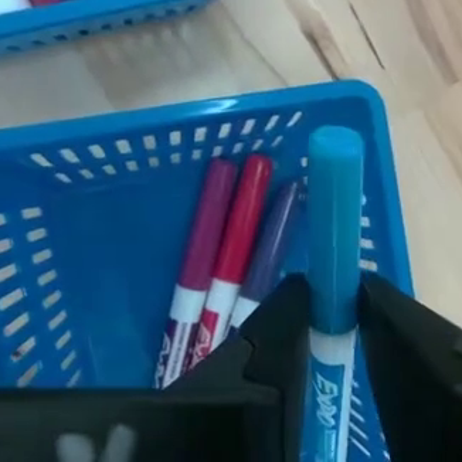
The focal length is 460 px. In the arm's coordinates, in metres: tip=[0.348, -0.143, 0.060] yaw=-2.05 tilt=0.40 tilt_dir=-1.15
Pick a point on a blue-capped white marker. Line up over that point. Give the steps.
Blue-capped white marker: pixel (335, 143)
Spot straight below the gripper: (333, 288)
Gap right in the image ≈ -0.009 m
Gap up in the image ≈ 0.033 m
Image right, in the arm's axes = (cos(yaw), sin(yaw)) = (cos(-2.05), sin(-2.05)) = (-0.461, -0.887)
Image up, in the arm's axes = (-sin(yaw), cos(yaw)) = (0.887, -0.461)
Move = gap right × image right + gap up × image up = -0.009 × (-0.461, -0.887) + 0.033 × (0.887, -0.461) = (0.033, -0.007) m
Target = tip + move = (0.348, -0.143) + (0.033, -0.007) = (0.381, -0.150) m
Length of the move = √(0.033² + (-0.007)²) = 0.034 m
Lined up to begin with (within 0.02 m)? 0.034 ≥ 0.02, so no
